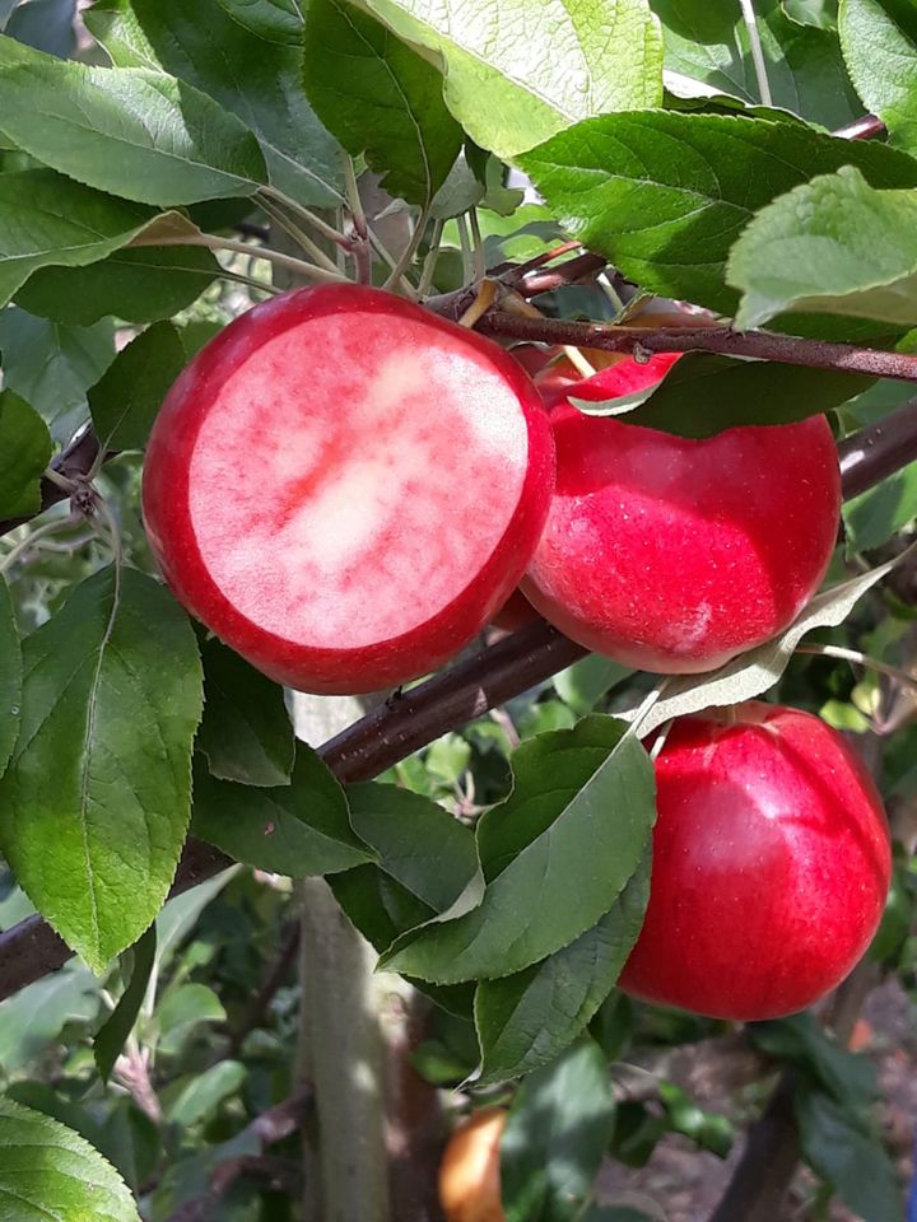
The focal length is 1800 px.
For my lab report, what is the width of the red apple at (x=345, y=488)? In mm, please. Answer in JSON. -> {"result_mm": 71}
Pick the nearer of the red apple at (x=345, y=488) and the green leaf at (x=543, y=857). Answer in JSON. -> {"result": "red apple"}
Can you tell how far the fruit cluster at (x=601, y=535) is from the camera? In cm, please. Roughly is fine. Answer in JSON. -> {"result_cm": 35}
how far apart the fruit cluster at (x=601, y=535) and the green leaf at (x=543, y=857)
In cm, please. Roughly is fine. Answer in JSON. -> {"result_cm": 7}
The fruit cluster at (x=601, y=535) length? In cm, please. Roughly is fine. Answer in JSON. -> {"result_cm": 16}
